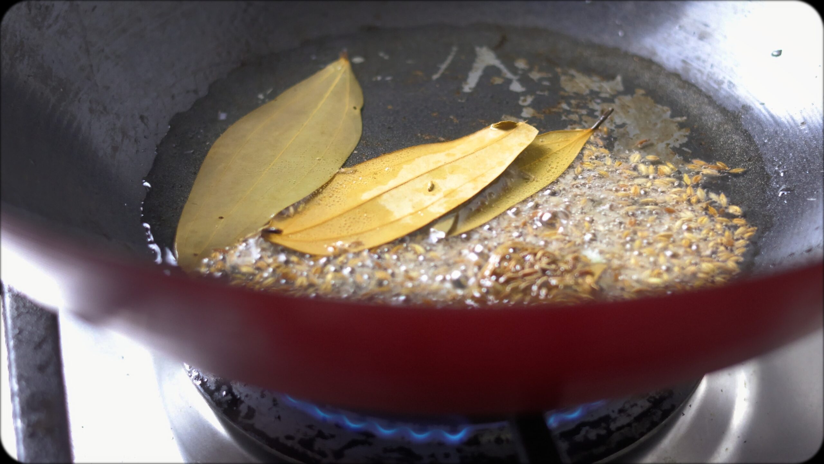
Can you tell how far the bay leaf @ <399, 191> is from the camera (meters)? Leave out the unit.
0.253
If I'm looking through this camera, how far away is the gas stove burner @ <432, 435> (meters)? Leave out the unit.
0.214
